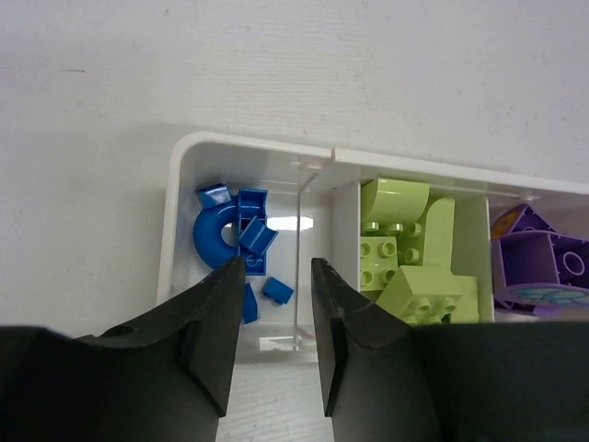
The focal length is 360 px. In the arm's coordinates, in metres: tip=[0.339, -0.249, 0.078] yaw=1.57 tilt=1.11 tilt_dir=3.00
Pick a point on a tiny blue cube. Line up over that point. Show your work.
Tiny blue cube: at (277, 290)
Where the gripper would land: (261, 273)
Gap right in the image ≈ 0.012 m
Gap up in the image ≈ -0.009 m
Image right, in the arm's axes = (cos(yaw), sin(yaw)) = (cos(1.57), sin(1.57)) = (0.001, 1.000)
Image up, in the arm's axes = (-sin(yaw), cos(yaw)) = (-1.000, 0.001)
Move = gap right × image right + gap up × image up = 0.012 × (0.001, 1.000) + (-0.009) × (-1.000, 0.001) = (0.009, 0.012) m
Goal = tip + move = (0.339, -0.249) + (0.009, 0.012) = (0.348, -0.237) m
Length of the move = √(0.009² + 0.012²) = 0.015 m
Lined up before the move (within 0.02 m)? 0.015 < 0.02, so yes
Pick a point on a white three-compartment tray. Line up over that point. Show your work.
White three-compartment tray: at (311, 183)
Where the gripper would land: (261, 273)
Gap right in the image ≈ 0.027 m
Gap up in the image ≈ 0.051 m
Image right, in the arm's axes = (cos(yaw), sin(yaw)) = (cos(1.57), sin(1.57)) = (0.001, 1.000)
Image up, in the arm's axes = (-sin(yaw), cos(yaw)) = (-1.000, 0.001)
Move = gap right × image right + gap up × image up = 0.027 × (0.001, 1.000) + 0.051 × (-1.000, 0.001) = (-0.051, 0.027) m
Goal = tip + move = (0.339, -0.249) + (-0.051, 0.027) = (0.288, -0.222) m
Length of the move = √((-0.051)² + 0.027²) = 0.058 m
Lined up before the move (within 0.02 m)? 0.058 ≥ 0.02, so no
